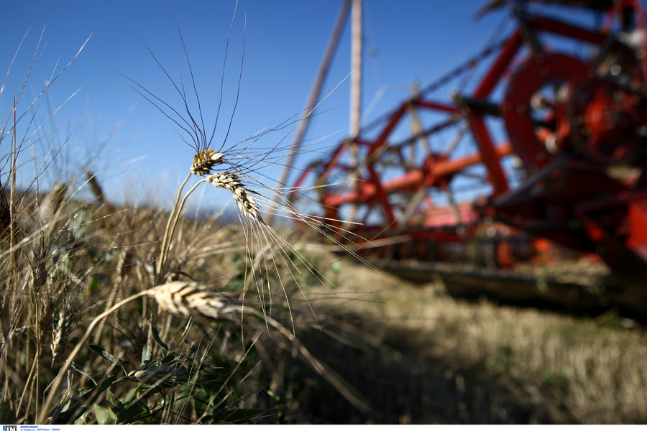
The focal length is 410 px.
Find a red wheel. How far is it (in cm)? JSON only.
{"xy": [528, 109], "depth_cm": 213.3}
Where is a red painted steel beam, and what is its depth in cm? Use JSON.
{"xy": [411, 179], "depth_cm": 322.2}
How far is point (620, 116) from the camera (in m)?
1.905
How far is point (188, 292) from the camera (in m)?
0.388
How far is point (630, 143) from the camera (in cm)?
195.8
